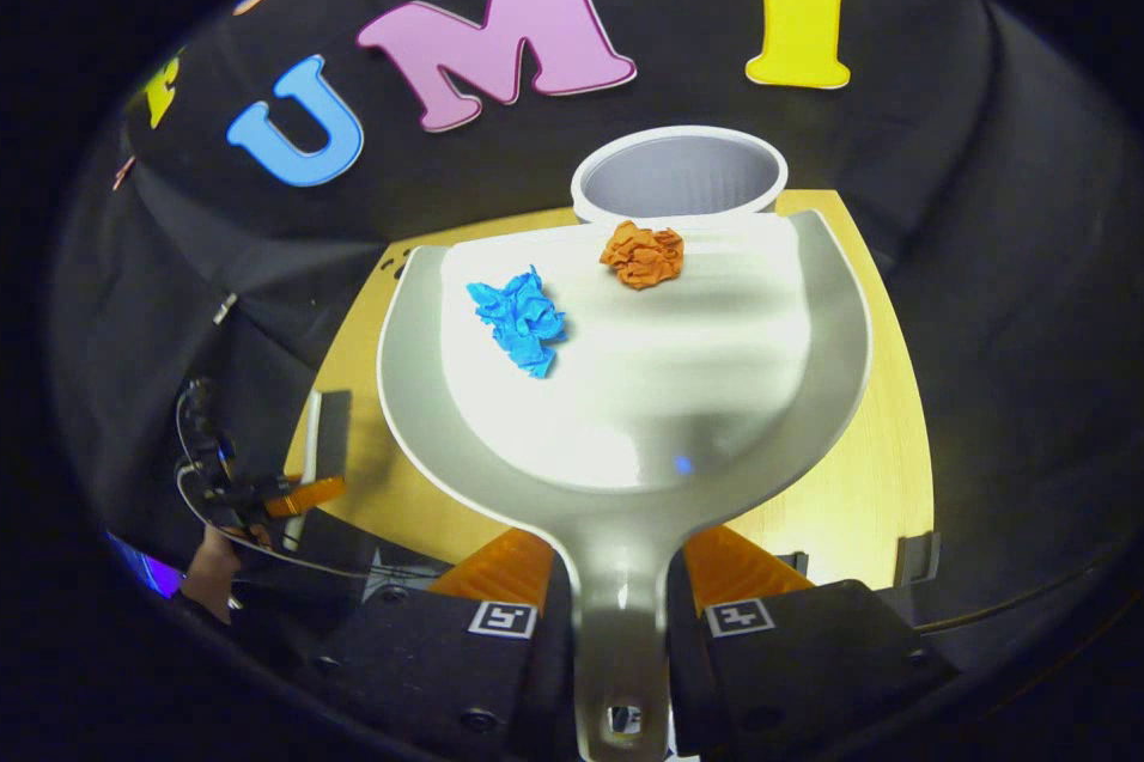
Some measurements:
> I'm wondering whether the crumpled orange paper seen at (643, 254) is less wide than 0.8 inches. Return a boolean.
false
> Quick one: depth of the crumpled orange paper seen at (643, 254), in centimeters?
around 15.5 centimeters
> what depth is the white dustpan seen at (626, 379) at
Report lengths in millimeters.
around 150 millimeters
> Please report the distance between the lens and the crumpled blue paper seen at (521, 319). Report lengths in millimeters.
around 154 millimeters
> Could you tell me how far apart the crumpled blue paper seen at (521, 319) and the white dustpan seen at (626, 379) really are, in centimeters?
around 5.1 centimeters
